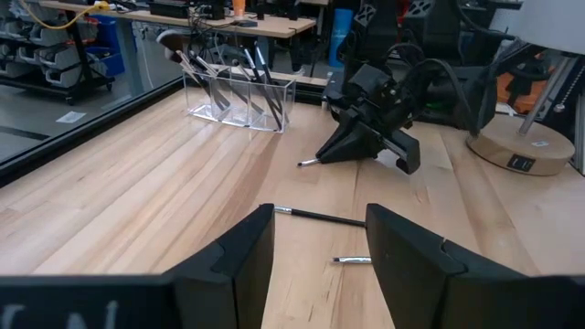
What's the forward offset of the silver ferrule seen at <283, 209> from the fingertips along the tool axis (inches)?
7.8
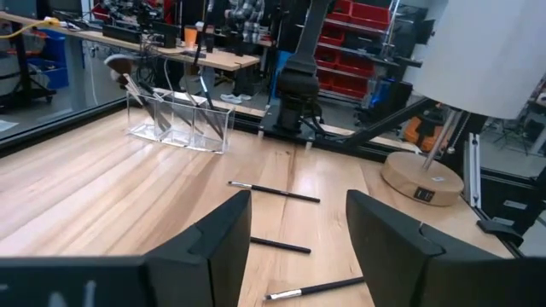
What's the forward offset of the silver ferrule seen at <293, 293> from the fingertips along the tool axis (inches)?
4.1
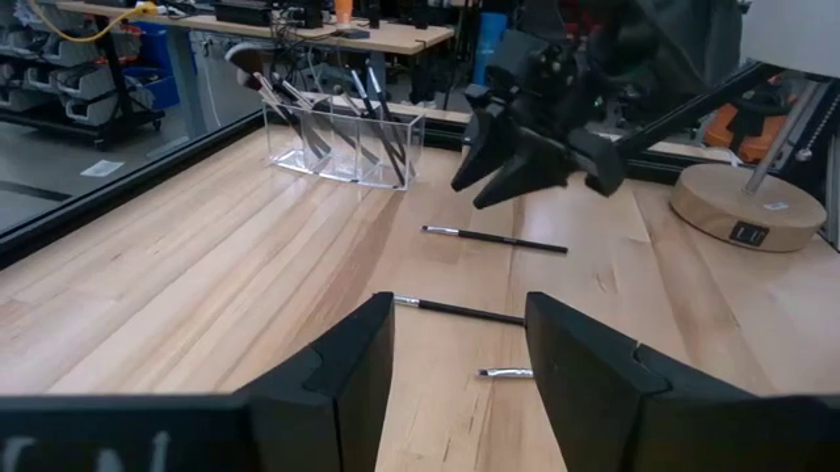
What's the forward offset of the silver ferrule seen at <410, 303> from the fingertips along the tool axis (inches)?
7.7
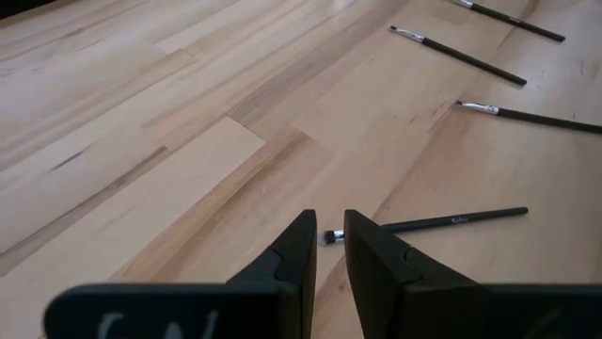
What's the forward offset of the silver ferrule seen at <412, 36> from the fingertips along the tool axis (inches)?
9.8
